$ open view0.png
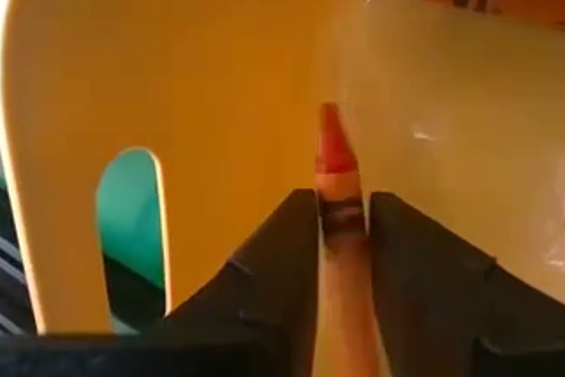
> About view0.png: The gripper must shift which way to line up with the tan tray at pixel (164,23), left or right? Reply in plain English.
With respect to the fingers, the tan tray at pixel (164,23) is located on the left.
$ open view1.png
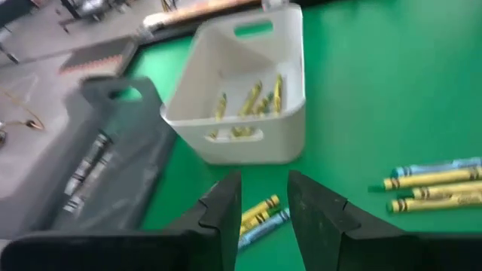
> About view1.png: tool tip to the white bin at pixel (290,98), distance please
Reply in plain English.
Distance from the fingertips to the white bin at pixel (290,98): 8.8 inches.
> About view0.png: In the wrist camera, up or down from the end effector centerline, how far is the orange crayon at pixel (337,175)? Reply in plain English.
In the eye-in-hand camera, the up/down gap between the gripper's aim and the orange crayon at pixel (337,175) is 0.5 inches up.
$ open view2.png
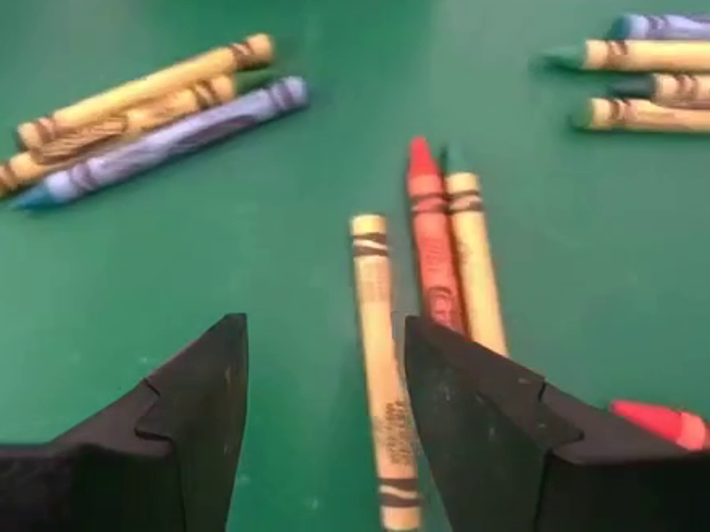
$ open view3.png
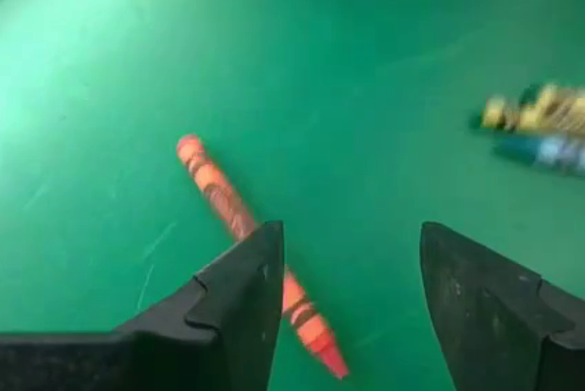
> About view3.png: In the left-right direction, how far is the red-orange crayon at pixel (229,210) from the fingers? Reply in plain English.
The horizontal offset in the image from the tool tip to the red-orange crayon at pixel (229,210) is 1.5 inches left.
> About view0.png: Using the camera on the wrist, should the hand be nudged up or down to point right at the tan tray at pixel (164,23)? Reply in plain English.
In the camera picture, the vertical way to aim at the tan tray at pixel (164,23) is up.
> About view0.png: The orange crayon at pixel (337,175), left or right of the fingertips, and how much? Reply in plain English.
The TCP must translate sideways to align with the orange crayon at pixel (337,175), by 0.1 inches left.
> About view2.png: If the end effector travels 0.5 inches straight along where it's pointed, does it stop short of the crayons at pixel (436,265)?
yes
